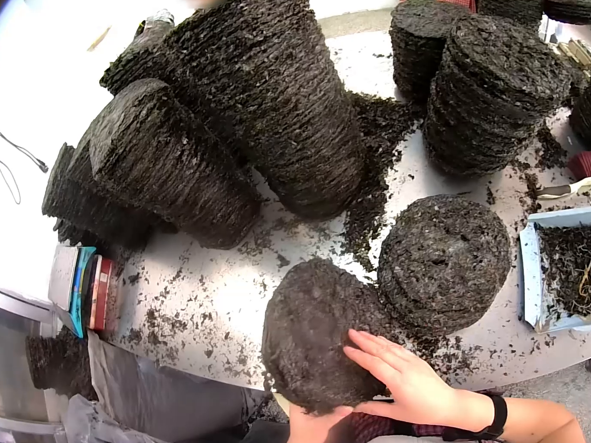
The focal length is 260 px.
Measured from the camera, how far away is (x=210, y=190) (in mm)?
480

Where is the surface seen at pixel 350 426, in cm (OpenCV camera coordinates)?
(9.4, 41.0, 40.3)

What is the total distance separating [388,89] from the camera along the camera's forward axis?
659 mm

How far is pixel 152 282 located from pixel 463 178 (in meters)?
0.85

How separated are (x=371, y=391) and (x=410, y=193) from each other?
15.65 inches

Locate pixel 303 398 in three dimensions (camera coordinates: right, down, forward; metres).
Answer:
(0.002, 0.190, 0.239)

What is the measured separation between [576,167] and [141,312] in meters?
1.24

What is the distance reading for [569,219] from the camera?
31.1cm

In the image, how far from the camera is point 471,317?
1.033 feet

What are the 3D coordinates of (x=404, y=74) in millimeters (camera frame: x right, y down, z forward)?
(257, -375, 545)

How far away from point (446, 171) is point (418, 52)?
0.28 metres

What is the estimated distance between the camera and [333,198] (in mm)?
511

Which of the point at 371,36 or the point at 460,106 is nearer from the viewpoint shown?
the point at 460,106

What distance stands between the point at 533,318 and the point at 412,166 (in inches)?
16.30

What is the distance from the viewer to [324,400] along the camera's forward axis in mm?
241

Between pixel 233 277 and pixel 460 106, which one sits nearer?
pixel 460 106

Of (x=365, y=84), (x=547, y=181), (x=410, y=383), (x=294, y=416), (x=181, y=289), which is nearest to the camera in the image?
(x=410, y=383)

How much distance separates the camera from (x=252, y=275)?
1.860 ft

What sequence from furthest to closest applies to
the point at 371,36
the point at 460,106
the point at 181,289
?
the point at 371,36 → the point at 181,289 → the point at 460,106

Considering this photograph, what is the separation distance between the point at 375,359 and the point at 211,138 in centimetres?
43.8

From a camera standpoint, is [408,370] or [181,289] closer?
[408,370]

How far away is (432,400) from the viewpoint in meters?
0.21

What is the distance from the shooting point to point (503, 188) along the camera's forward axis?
1.429 ft
